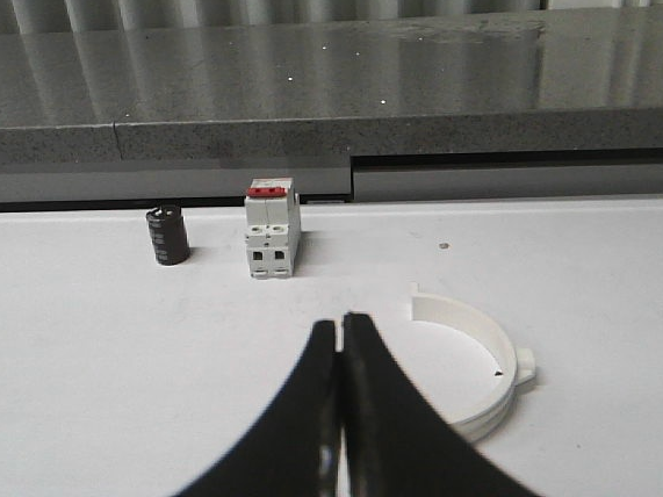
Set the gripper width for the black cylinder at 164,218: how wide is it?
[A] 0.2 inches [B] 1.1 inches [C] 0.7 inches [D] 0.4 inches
B
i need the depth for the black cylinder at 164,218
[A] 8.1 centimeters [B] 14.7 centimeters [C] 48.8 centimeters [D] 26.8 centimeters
C
